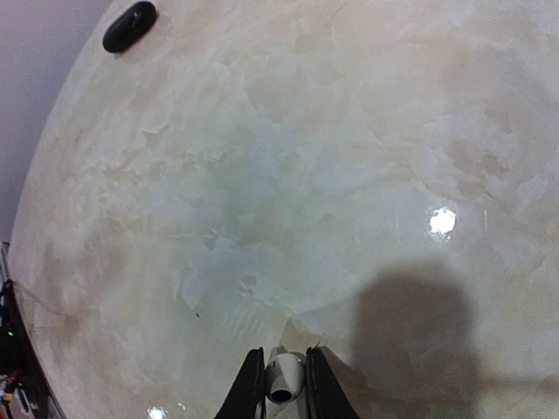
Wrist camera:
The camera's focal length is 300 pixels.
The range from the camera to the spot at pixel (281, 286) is eleven centimetres.
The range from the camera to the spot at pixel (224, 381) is eleven centimetres.
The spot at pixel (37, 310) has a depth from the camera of twenty-three centimetres.
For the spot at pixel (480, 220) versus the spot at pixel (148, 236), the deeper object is the spot at pixel (148, 236).
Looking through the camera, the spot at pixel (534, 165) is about eight centimetres away.
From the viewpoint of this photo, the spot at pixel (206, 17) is eighteen centimetres away.
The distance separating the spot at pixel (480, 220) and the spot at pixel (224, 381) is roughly twelve centimetres.
